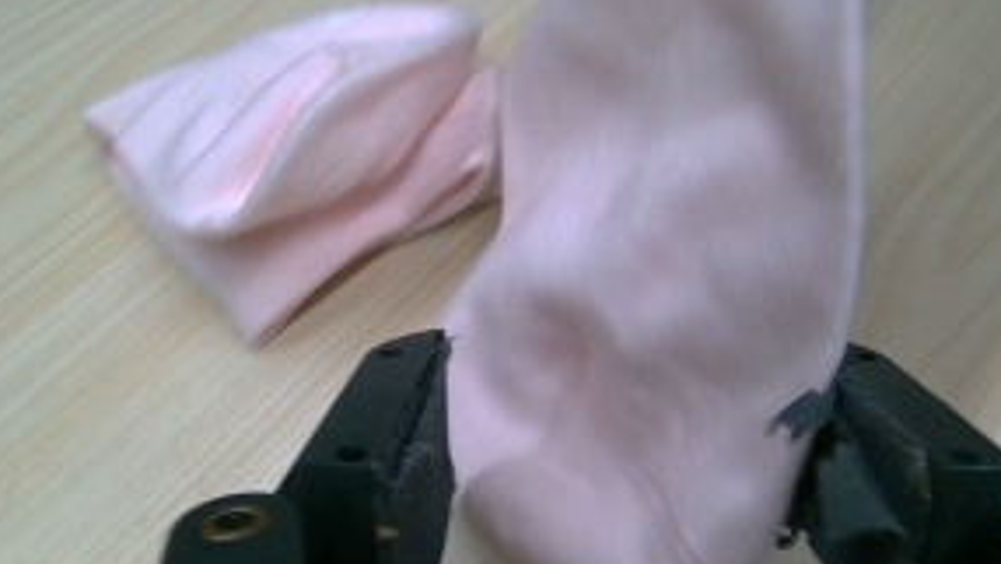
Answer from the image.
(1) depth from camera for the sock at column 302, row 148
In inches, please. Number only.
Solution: 5.3
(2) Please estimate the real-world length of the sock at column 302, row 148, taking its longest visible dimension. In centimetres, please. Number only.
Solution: 8.1
